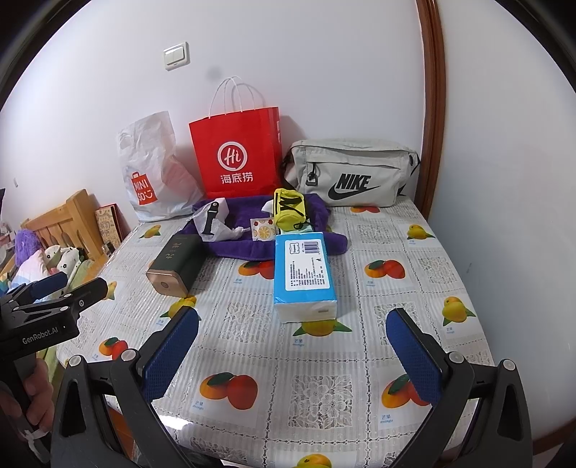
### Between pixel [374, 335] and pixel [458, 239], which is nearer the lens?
Pixel [374, 335]

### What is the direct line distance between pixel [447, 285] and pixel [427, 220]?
0.451m

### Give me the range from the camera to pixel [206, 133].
0.512m

